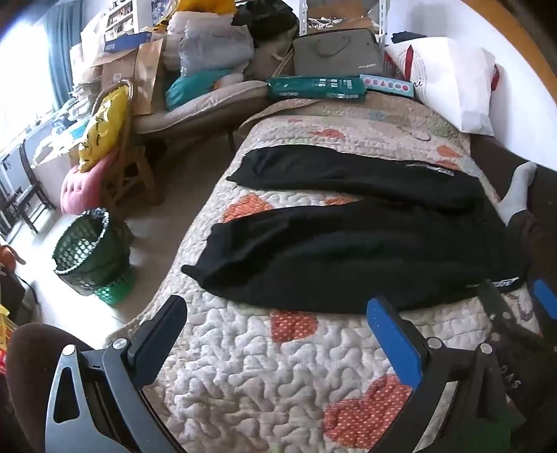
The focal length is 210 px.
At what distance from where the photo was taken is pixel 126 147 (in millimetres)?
620

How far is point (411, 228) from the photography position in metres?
0.26

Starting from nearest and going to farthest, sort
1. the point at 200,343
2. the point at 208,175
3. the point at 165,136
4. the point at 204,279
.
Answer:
the point at 200,343 < the point at 204,279 < the point at 165,136 < the point at 208,175

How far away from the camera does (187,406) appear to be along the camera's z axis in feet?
0.43

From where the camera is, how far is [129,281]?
1.884 ft

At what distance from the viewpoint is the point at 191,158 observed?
3.792ft

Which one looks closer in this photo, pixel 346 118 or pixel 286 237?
pixel 286 237

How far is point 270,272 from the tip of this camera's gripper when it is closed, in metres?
0.10

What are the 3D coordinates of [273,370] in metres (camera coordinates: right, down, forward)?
(-0.003, 0.122, 0.164)

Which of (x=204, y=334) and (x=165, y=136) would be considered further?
(x=165, y=136)

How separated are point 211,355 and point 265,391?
0.203 ft

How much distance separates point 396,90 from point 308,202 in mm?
649

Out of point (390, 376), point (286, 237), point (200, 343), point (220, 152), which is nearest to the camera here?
point (390, 376)

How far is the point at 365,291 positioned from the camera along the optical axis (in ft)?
0.67

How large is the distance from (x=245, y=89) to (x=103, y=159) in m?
0.55

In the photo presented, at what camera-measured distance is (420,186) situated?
1.041ft

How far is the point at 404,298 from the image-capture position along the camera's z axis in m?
0.19

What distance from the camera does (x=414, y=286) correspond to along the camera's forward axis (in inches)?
7.76

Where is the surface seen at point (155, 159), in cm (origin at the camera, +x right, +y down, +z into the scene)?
(-74.3, -45.7, 110.8)

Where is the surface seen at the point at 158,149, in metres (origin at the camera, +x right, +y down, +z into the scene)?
(-0.765, -0.548, 1.160)

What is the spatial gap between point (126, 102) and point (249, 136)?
54.7cm

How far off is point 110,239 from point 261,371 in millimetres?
557

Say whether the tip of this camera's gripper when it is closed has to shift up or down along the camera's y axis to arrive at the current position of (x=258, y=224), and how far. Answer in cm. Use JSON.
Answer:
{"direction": "up", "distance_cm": 4.6}

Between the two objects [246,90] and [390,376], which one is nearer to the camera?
[390,376]

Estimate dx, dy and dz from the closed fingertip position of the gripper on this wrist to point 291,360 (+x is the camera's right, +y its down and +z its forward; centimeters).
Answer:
(1.3, 7.9, 3.9)

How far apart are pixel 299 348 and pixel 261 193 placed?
23.7cm

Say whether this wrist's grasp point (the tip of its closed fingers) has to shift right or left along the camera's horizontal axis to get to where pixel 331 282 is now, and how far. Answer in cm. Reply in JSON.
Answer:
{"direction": "right", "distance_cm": 5.7}
